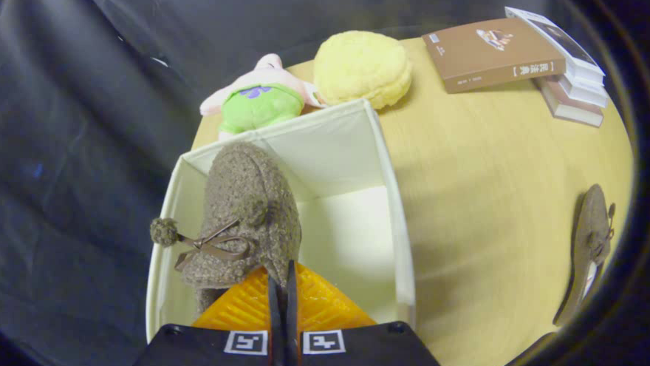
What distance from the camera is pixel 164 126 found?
0.626 meters

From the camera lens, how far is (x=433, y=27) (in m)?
0.492

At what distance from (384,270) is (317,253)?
86 millimetres

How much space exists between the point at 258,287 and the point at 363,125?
15.2 cm

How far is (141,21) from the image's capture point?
0.378 metres

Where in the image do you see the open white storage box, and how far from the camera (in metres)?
(394, 208), 0.129 metres

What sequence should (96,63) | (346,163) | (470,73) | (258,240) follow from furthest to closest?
(96,63) → (470,73) → (346,163) → (258,240)

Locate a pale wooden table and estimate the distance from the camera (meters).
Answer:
(486, 194), 0.266 meters

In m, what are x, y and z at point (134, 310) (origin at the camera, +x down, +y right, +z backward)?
(0.463, -0.546, -0.455)

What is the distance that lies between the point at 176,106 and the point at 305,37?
482 mm

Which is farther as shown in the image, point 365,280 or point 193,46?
point 193,46

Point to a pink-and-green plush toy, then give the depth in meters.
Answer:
(258, 101), 0.343 meters

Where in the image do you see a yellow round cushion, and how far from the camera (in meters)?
[363, 69], 0.304 meters

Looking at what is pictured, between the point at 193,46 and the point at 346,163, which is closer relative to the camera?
the point at 346,163

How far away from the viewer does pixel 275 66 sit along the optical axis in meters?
0.451

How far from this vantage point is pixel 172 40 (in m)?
0.480

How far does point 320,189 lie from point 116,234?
63.1cm

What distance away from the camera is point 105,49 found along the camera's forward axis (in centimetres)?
35.7

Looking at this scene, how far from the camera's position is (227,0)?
415 mm

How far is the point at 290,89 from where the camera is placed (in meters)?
0.365

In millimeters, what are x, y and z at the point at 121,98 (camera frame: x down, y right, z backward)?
(-280, -575, -473)
